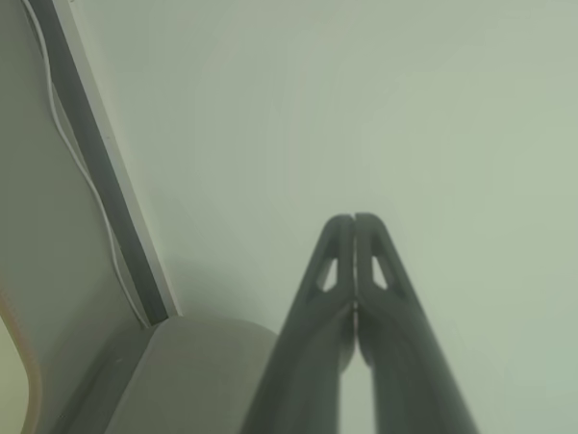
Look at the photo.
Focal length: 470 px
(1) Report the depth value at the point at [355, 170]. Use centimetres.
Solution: 78.7
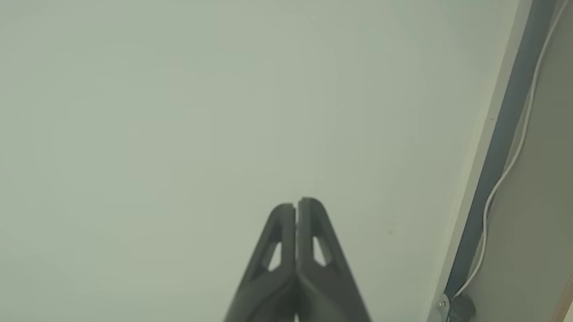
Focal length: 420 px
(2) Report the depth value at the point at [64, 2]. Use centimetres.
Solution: 63.4
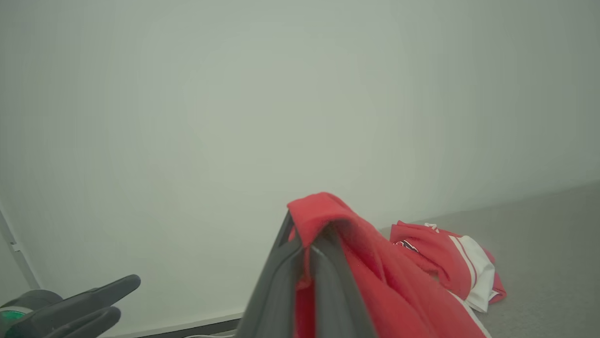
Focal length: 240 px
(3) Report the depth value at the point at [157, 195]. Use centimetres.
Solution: 77.6
